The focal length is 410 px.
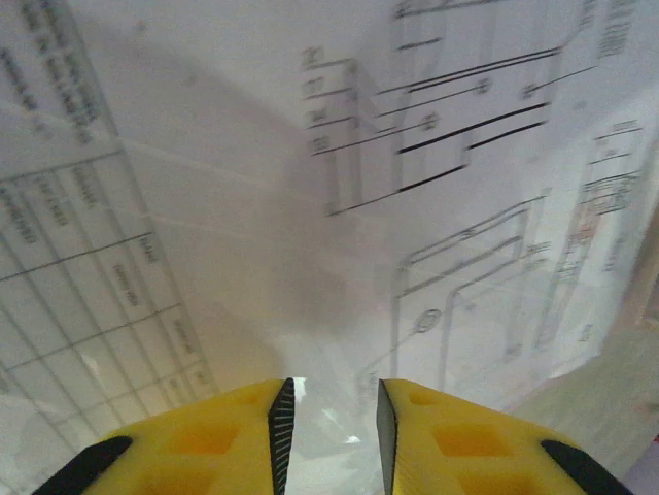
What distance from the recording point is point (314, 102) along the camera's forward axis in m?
0.072

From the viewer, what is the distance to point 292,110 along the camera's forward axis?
0.071 metres

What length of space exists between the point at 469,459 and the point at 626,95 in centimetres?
11.6

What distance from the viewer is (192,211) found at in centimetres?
7.1

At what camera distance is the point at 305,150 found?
0.252ft

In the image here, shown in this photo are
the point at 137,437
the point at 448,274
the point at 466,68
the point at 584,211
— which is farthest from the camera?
the point at 584,211

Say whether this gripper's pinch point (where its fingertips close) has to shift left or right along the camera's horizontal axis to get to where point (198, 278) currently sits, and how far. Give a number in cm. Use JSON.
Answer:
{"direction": "left", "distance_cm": 2.6}

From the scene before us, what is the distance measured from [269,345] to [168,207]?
1.66 inches

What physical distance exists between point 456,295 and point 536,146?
1.85 inches

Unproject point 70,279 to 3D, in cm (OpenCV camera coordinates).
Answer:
(-4.3, 0.5, 6.7)

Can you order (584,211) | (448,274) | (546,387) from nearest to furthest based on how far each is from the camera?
(448,274) < (584,211) < (546,387)

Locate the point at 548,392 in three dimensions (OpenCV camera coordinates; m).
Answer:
(0.111, 0.073, 0.203)

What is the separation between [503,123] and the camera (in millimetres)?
99

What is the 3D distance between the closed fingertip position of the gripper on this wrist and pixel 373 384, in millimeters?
33

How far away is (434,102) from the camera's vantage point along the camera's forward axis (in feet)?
0.279

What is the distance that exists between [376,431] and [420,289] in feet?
0.196

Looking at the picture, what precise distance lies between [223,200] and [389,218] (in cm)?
4.0

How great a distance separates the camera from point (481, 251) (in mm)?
118

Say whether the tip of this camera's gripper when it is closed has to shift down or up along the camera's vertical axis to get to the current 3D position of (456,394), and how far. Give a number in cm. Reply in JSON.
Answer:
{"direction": "down", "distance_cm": 2.6}

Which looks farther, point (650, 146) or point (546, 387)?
point (546, 387)

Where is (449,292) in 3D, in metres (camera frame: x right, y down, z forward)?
(0.035, 0.013, 0.119)

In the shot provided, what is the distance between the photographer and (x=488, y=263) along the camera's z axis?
122 millimetres

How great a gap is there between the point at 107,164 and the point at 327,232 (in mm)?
44

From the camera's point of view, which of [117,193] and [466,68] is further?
[466,68]

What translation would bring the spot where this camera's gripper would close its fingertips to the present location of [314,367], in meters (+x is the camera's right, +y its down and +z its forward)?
(-0.005, 0.002, 0.011)

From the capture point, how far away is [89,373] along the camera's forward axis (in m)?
0.076

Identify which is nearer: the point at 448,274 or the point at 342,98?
the point at 342,98
